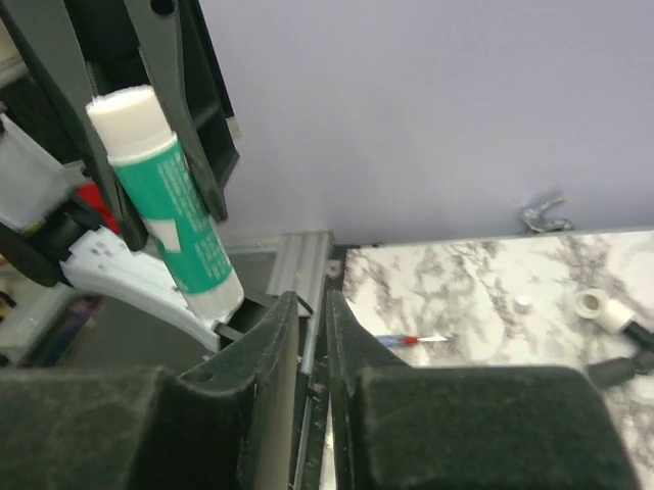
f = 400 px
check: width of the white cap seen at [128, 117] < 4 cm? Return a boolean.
True

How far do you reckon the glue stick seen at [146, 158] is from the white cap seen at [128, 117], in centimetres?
~1 cm.

